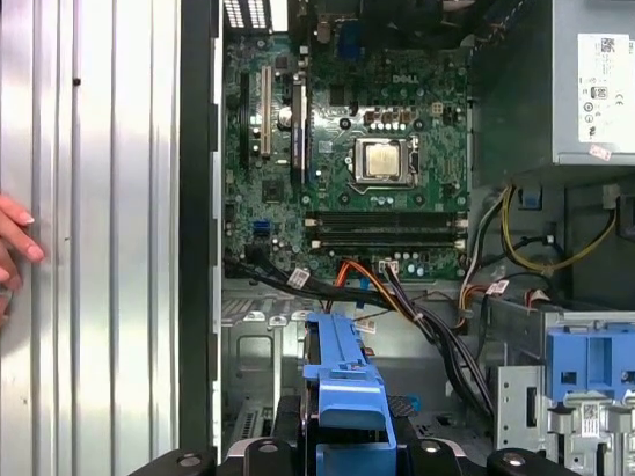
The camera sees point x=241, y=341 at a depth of 18.4 inches.
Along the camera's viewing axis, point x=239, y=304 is 15.9 inches out.
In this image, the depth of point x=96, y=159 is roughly 18.5 inches.
